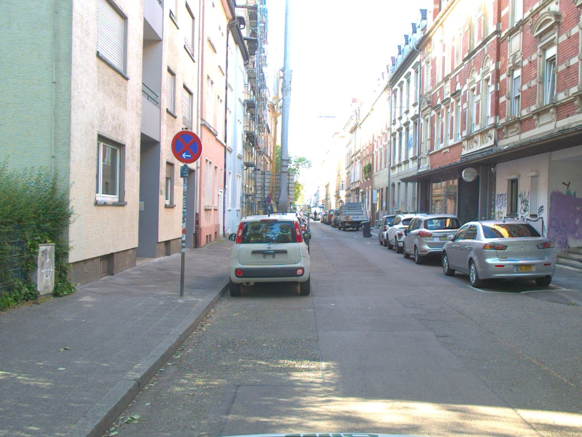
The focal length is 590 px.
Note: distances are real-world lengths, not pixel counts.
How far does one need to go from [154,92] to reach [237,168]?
20171 mm

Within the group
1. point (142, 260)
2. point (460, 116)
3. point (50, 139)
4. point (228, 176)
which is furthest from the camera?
point (228, 176)

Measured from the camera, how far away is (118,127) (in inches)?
506

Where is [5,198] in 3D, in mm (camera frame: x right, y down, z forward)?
(-3994, -272, 8277)

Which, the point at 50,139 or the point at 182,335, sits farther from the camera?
the point at 50,139

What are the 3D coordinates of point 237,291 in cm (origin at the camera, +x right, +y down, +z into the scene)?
(-105, 135, 1149)

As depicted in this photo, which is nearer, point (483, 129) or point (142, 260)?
point (142, 260)

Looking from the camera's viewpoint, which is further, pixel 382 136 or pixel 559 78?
pixel 382 136

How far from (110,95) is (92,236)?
2.94 meters

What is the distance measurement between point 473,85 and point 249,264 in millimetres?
19351

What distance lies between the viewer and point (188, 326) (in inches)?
316

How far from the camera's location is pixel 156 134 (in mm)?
16531

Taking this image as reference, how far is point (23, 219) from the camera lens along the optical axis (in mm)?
8780

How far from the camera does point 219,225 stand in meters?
29.9

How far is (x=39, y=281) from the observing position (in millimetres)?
9052

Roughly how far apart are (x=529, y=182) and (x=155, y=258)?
12.8 meters

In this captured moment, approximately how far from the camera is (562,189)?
18521 mm

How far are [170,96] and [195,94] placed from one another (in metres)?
4.16

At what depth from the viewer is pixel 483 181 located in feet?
79.1

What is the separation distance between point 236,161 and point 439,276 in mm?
23248

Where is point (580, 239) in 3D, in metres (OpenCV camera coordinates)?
(9.16, 0.63, 18.43)

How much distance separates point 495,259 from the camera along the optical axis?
12.8m

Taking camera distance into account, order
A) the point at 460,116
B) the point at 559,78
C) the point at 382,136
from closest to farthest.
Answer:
1. the point at 559,78
2. the point at 460,116
3. the point at 382,136
